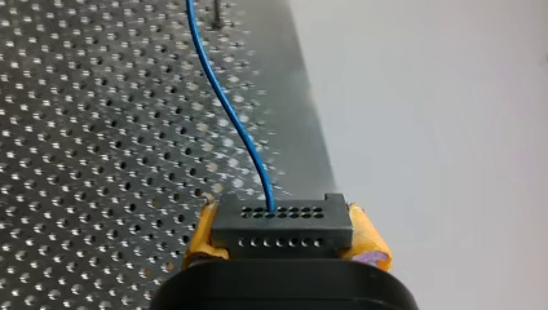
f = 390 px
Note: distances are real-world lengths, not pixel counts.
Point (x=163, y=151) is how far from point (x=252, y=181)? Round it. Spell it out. Nine centimetres.
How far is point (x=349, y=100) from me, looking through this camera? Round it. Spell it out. Thirty-nine centimetres.
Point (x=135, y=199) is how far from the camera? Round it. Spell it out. Thirty-six centimetres.
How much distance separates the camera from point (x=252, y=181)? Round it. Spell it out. Thirty-seven centimetres.
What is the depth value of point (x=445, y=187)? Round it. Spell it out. Thirty-nine centimetres.
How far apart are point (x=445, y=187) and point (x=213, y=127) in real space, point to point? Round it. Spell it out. Twenty-four centimetres.
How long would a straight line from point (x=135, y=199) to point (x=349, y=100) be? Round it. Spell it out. Twenty-three centimetres.
